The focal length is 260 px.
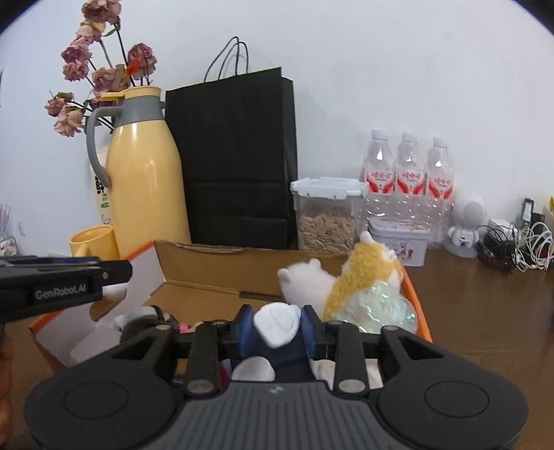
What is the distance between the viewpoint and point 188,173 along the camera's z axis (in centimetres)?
47.3

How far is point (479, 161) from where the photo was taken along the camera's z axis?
1.345ft

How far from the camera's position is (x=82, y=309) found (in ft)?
0.71

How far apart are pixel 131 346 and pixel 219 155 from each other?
427 mm

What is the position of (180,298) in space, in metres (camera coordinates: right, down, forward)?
(-0.134, 0.067, 0.334)

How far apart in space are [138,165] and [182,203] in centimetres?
10.8

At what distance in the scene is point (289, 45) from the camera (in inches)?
16.43

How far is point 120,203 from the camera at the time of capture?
0.35m

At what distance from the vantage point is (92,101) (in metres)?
0.34

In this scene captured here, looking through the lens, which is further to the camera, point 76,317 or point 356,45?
point 356,45

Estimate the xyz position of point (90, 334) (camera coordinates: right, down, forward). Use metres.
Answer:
(-0.205, 0.094, 0.216)

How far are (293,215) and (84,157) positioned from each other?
748 mm

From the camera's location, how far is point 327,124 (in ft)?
1.55

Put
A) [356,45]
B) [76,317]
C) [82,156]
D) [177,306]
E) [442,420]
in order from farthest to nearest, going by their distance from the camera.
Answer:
1. [82,156]
2. [356,45]
3. [177,306]
4. [76,317]
5. [442,420]

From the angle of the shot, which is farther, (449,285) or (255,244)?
(255,244)

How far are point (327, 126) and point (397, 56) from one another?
228 millimetres

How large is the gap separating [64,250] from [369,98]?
1.25m

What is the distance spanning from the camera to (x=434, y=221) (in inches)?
17.46

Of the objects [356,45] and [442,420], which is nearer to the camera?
[442,420]

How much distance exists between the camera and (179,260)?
346 mm

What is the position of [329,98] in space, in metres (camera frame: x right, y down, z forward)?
(0.105, -0.307, 0.451)

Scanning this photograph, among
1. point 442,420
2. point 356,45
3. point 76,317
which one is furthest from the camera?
point 356,45

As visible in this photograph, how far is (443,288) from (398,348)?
1.110 ft
